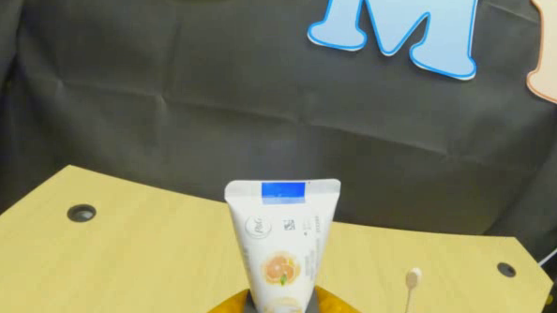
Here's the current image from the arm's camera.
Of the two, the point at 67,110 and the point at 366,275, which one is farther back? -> The point at 67,110.
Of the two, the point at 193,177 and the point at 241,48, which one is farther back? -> The point at 193,177.
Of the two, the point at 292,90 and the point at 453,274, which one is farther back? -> The point at 292,90.
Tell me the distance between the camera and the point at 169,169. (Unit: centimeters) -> Approx. 76.7cm.
